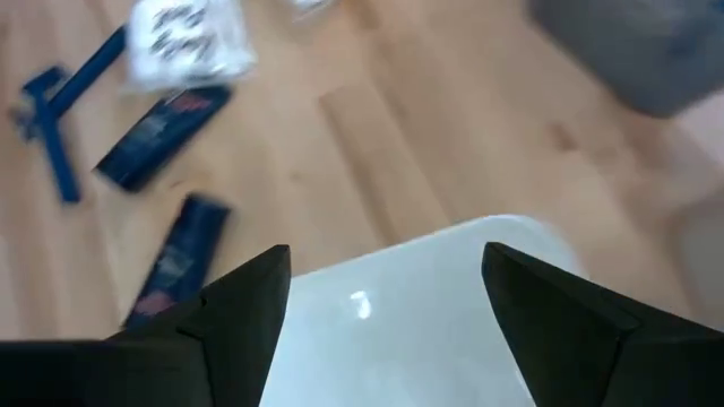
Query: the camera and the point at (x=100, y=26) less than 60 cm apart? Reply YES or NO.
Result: YES
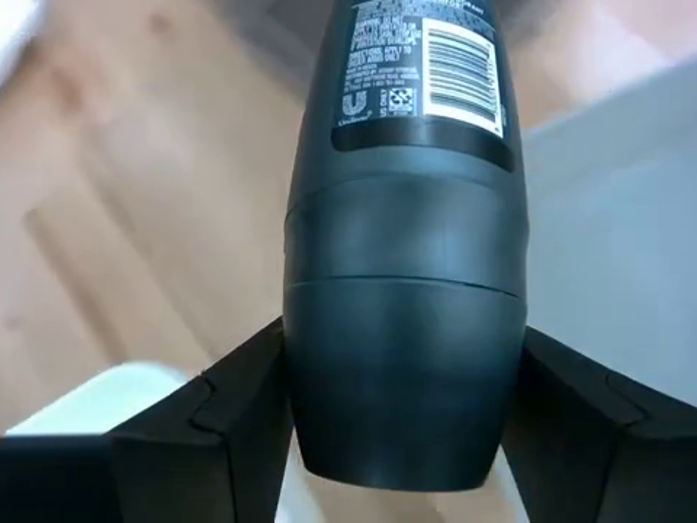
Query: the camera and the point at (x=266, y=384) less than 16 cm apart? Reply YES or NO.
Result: YES
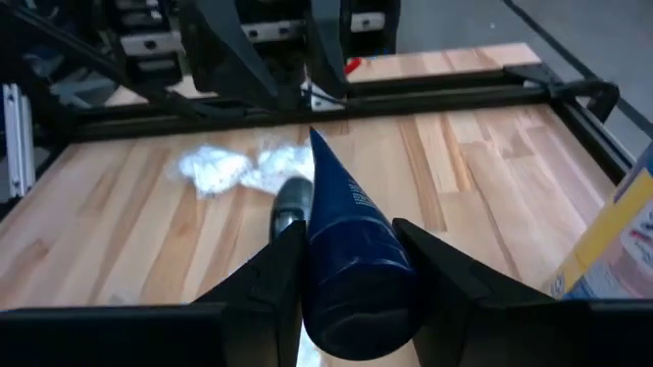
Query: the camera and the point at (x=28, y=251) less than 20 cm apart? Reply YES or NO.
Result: NO
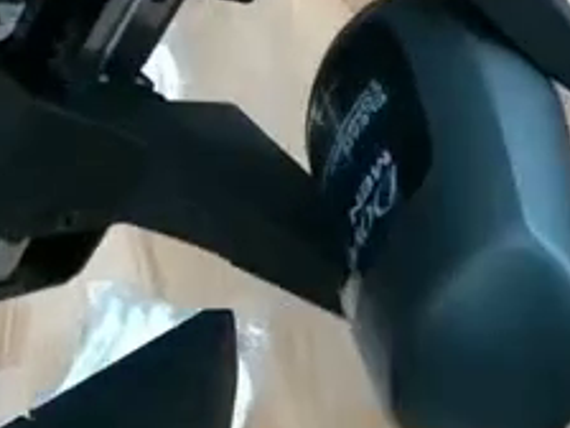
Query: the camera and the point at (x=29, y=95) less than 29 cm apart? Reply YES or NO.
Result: YES
